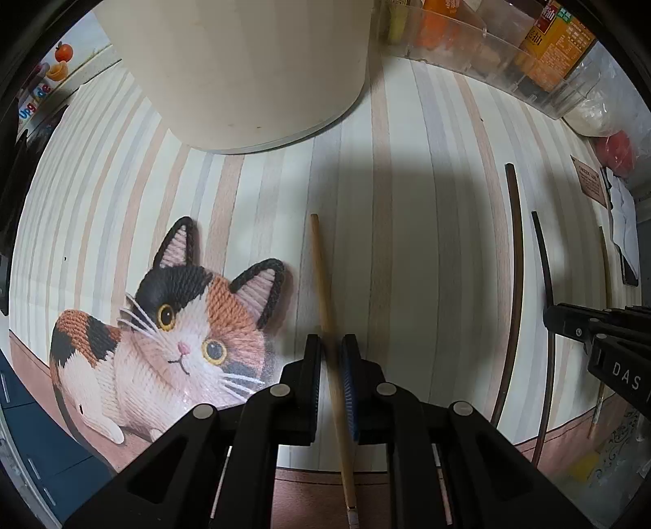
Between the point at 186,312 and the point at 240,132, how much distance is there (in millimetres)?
109

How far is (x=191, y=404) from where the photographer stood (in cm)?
12.2

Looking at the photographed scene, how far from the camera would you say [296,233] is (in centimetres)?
13.6

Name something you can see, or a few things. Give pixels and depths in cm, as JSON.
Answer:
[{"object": "light wooden chopstick", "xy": [323, 293], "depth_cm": 13.1}]

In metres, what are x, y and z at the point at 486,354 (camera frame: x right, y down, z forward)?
(0.099, 0.050, 0.126)

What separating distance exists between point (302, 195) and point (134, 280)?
0.418ft

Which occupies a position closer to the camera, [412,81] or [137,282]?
[137,282]

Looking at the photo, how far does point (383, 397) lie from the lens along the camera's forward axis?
0.072 m

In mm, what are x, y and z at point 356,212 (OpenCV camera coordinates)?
(16, -35, 137)

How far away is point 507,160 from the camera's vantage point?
14.4cm

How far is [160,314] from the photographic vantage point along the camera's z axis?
129 millimetres

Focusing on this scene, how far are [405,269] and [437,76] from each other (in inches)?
7.34

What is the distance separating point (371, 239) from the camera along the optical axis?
135 millimetres

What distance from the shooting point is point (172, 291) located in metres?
0.131

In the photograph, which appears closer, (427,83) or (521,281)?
(521,281)

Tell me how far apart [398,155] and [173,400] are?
8.45 inches

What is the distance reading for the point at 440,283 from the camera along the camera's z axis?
0.132m

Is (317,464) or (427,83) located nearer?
(317,464)
